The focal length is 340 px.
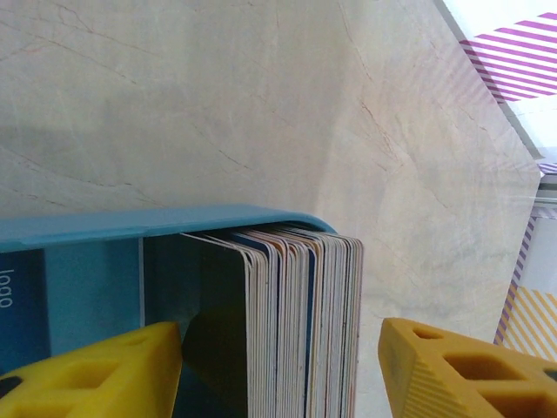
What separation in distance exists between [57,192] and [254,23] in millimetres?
102

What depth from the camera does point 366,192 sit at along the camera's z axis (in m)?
0.20

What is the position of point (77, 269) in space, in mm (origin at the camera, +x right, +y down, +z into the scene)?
(-63, 19, 108)

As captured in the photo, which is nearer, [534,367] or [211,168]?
[534,367]

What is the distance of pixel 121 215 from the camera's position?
0.352 ft

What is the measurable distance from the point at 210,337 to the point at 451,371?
2.18 inches

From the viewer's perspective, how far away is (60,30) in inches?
4.15

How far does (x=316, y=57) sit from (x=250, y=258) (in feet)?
0.41

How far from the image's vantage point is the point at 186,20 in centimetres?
12.8

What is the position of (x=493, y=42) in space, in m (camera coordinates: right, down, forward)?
(0.167, -0.129, 0.259)

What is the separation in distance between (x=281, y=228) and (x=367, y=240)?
4.39 inches

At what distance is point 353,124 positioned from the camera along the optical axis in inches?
7.27

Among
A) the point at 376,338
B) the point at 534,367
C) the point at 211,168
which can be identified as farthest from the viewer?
the point at 376,338

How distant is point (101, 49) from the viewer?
11.2 cm

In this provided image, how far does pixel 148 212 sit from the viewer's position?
0.390 ft

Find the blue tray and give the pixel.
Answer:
(86, 228)

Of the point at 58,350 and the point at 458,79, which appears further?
the point at 458,79

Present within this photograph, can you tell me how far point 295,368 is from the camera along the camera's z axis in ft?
0.30
